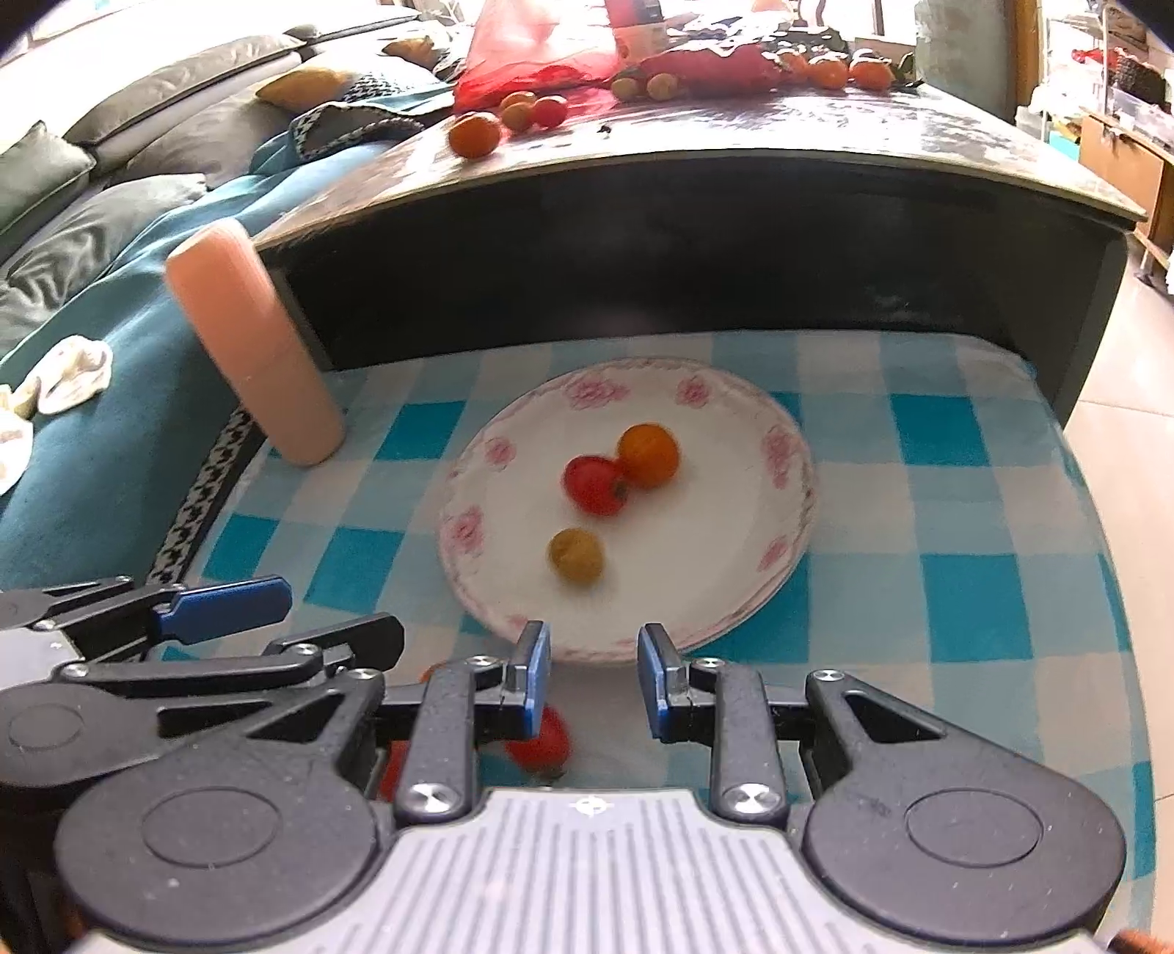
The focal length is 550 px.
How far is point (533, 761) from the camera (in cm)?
20.0
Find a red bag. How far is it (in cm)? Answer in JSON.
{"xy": [543, 52], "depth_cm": 52.0}
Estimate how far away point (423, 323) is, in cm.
38.5
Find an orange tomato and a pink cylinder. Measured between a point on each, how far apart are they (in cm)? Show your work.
Orange tomato: pixel (646, 456), depth ≈ 26.8 cm
Pink cylinder: pixel (257, 344), depth ≈ 28.5 cm
Offset across the image ≈ 24.8 cm
Depth offset = 28.5 - 26.8 = 1.7 cm
Total distance = √(offset across the image² + depth offset²) = √(24.8² + 1.7²) = 24.9 cm
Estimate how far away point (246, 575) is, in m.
0.315
